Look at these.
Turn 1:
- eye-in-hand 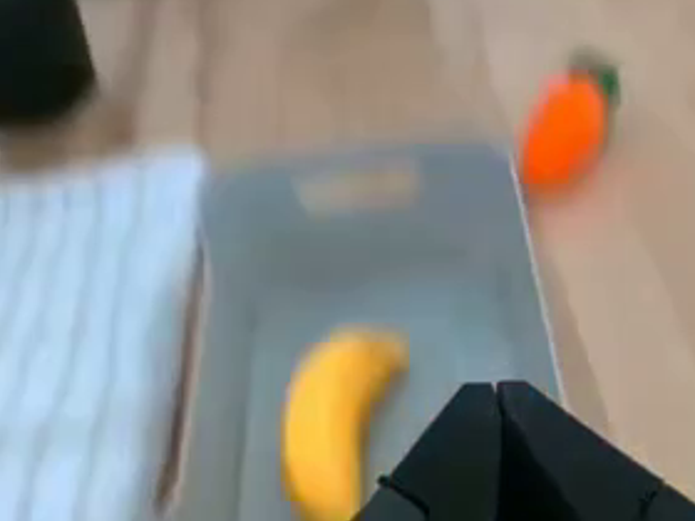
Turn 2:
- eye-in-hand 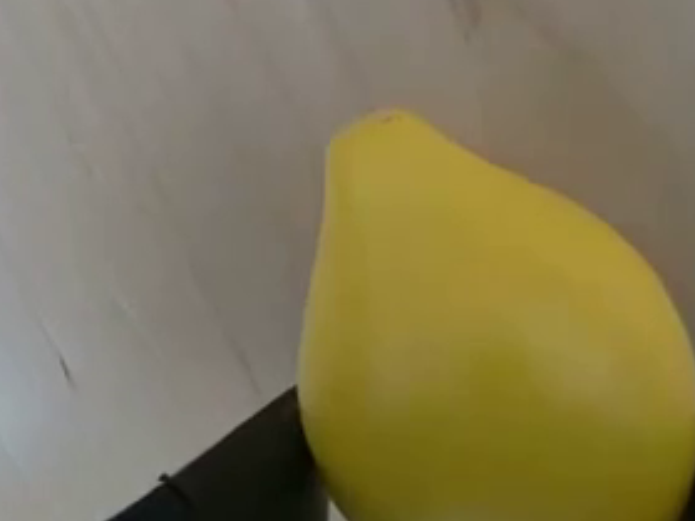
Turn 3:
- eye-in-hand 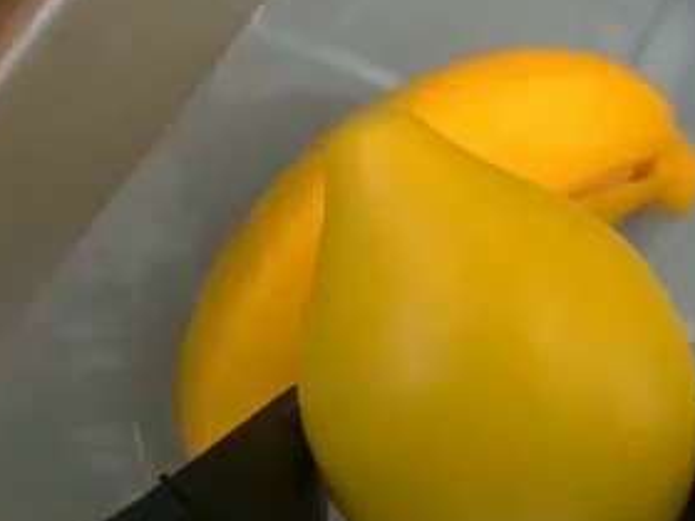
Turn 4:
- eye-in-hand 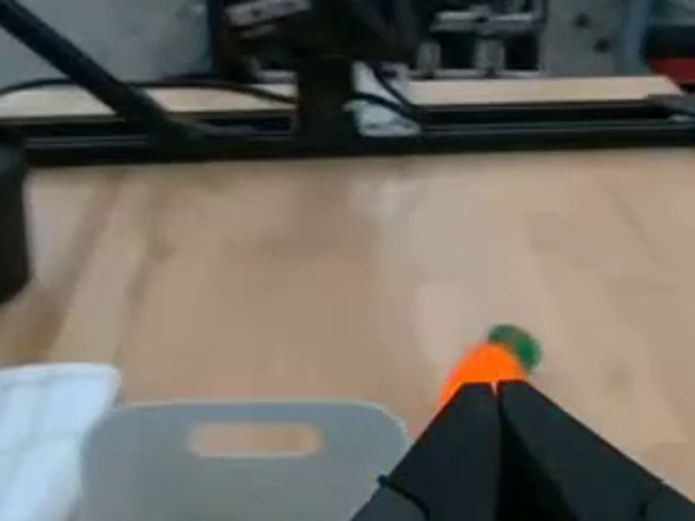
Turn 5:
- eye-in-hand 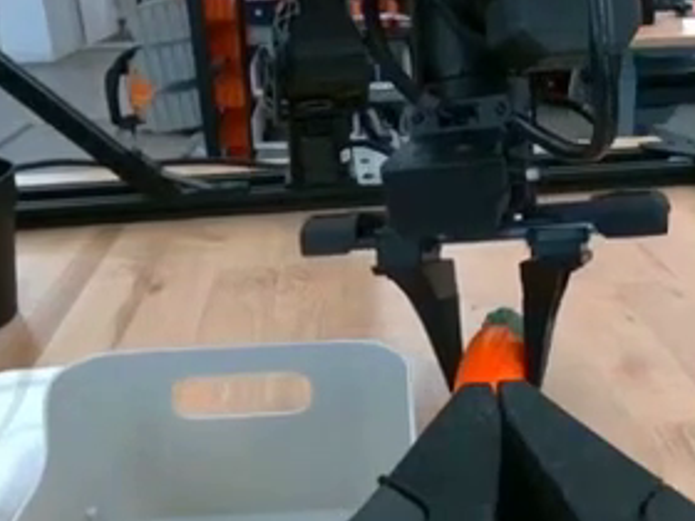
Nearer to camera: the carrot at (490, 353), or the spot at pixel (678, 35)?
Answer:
the carrot at (490, 353)
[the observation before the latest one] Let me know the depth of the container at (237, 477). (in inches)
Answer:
14.6 inches
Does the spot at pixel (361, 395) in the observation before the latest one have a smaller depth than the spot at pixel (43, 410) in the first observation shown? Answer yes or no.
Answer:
no
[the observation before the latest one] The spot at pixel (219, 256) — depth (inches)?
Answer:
22.8 inches
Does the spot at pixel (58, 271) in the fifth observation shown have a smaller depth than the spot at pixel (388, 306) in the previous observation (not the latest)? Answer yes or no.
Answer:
no
